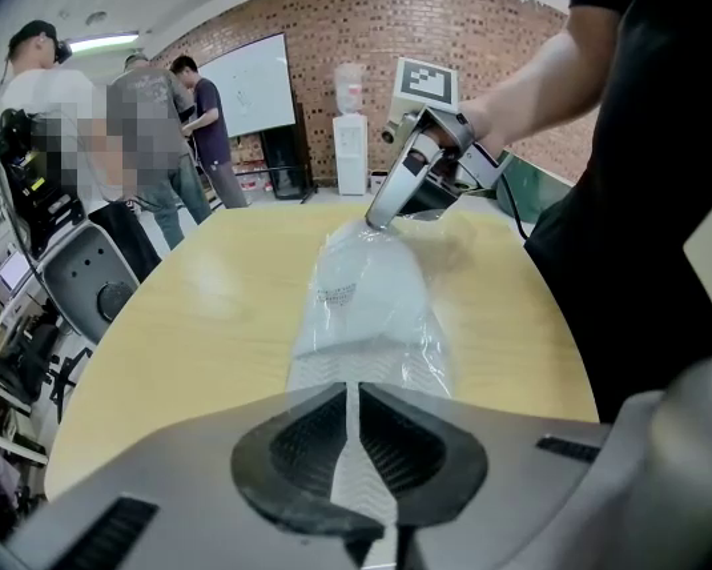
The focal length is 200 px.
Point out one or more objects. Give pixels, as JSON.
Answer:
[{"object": "plastic bag", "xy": [373, 312]}]

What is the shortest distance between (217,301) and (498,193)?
2.792 m

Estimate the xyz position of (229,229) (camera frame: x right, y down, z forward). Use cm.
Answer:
(-23.1, -10.2, 32.5)

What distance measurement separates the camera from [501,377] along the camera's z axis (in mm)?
144

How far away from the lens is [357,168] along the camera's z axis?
205.6 cm

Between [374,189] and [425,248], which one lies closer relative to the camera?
[425,248]

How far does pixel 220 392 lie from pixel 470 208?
2.544 m

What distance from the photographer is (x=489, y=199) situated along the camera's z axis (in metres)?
2.215

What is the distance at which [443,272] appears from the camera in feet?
0.763

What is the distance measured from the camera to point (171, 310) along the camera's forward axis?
20.2 cm

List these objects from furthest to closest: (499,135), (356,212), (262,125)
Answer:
1. (262,125)
2. (356,212)
3. (499,135)

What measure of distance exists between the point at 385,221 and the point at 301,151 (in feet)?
7.625

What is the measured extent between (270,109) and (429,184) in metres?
2.275

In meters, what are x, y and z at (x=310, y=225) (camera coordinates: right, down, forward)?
(-0.074, -0.097, 0.317)

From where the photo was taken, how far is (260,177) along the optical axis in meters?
2.178

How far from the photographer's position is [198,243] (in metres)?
0.303

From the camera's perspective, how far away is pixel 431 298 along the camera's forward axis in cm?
20.6
